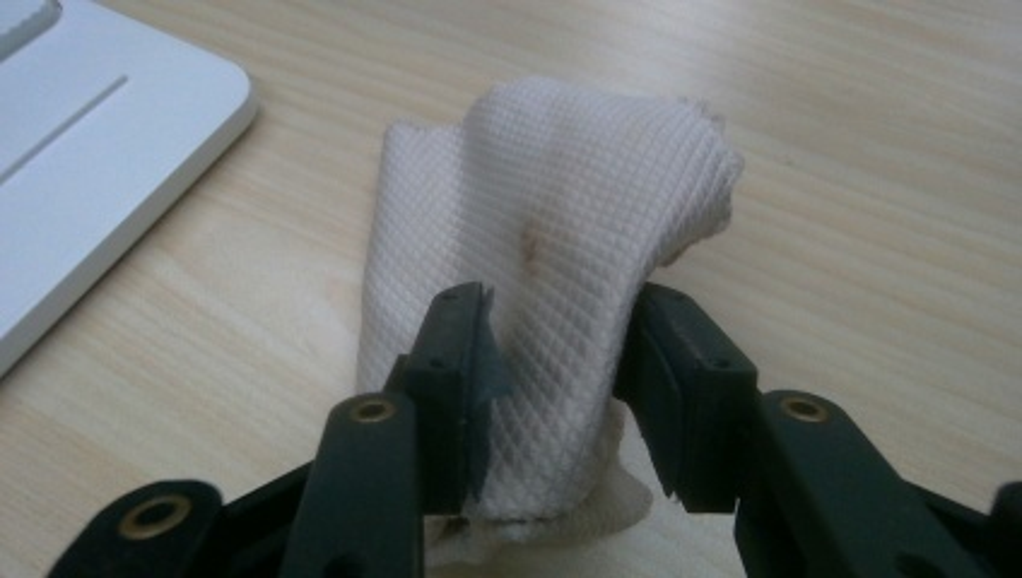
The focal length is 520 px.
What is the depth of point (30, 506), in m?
0.127
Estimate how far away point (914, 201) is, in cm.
17.9
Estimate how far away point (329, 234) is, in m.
0.165
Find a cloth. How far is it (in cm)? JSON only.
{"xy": [548, 198], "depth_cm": 9.6}
